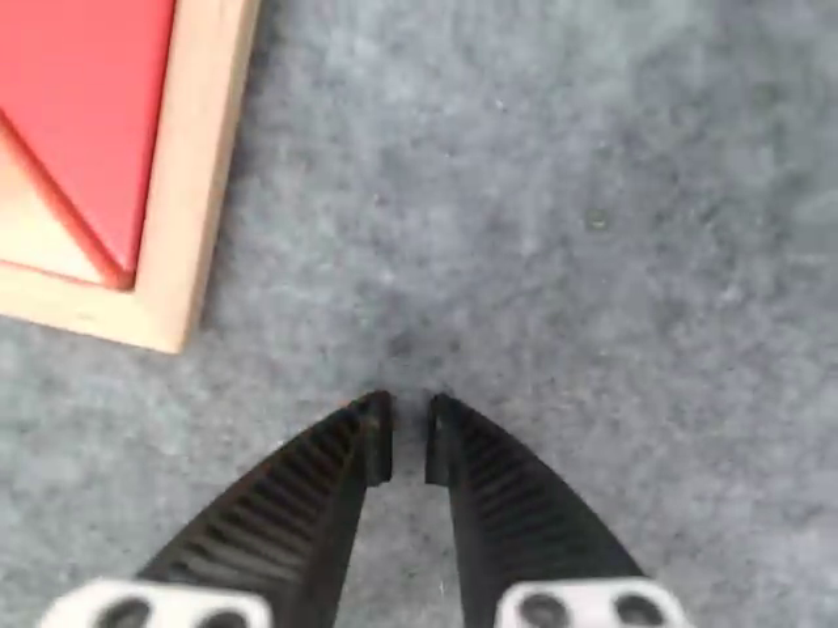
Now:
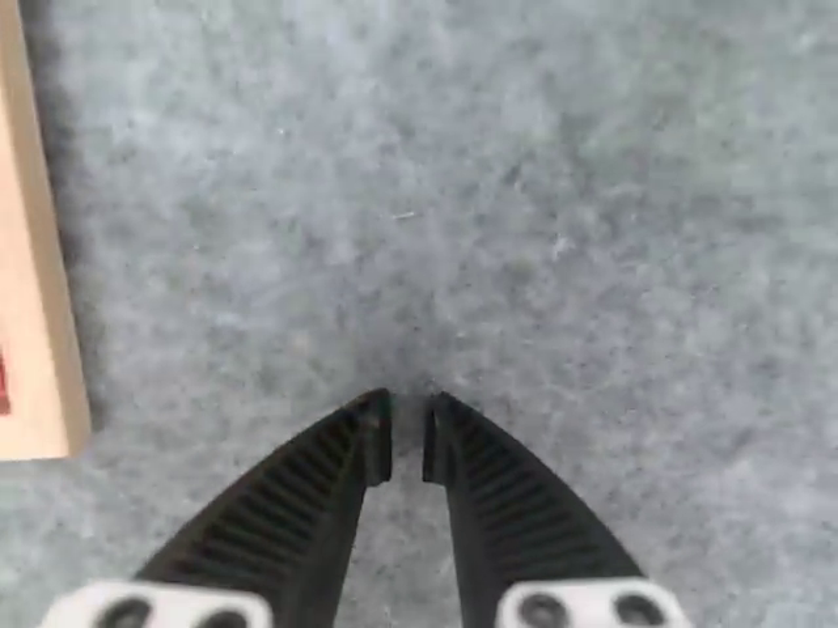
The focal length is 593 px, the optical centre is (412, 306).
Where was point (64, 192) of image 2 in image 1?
[256, 103]
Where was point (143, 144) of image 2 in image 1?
[355, 76]
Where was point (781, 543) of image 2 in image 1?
[810, 608]
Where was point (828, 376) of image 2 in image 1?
out of view
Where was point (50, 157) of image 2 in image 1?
[254, 62]
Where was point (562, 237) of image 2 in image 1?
[733, 284]
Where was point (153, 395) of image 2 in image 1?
[281, 332]
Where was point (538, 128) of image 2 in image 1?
[751, 173]
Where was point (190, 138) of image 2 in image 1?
[406, 83]
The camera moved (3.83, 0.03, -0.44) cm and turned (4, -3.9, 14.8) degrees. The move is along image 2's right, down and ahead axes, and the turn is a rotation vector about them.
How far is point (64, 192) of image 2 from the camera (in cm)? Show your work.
Same point in image 1: (256, 103)
Lens distortion: small
With the camera's turn undone = (256, 103) rotated by (-4, 3.9, -14.8) degrees = (261, 190)
Disparity in x = 261 − 64 = 197 px
Pixels from centre = 261 − 412 = -151 px
Depth = (focal length × move right − pixels from centre × move ahead) ÷ disparity = (593 × 3.83 − (-151) × (-0.44)) ÷ 197 = (2271.19 − 66.44) ÷ 197 = 2204.75 ÷ 197 = 11.2 cm
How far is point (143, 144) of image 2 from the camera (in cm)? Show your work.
Same point in image 1: (355, 76)
Lens distortion: small
With the camera's turn undone = (355, 76) rotated by (-4, 3.9, -14.8) degrees = (346, 140)
Disparity in x = 346 − 143 = 203 px
Pixels from centre = 346 − 412 = -66 px
Depth = (focal length × move right − pixels from centre × move ahead) ÷ disparity = (593 × 3.83 − (-66) × (-0.44)) ÷ 203 = (2271.19 − 29.04) ÷ 203 = 2242.15 ÷ 203 = 11.0 cm
